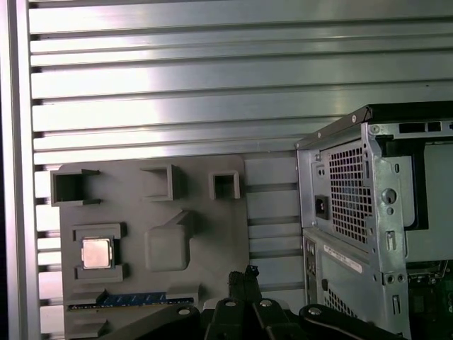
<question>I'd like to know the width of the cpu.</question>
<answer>I'd say 3.4 cm.</answer>
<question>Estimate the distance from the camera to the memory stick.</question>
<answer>31.1 cm.</answer>
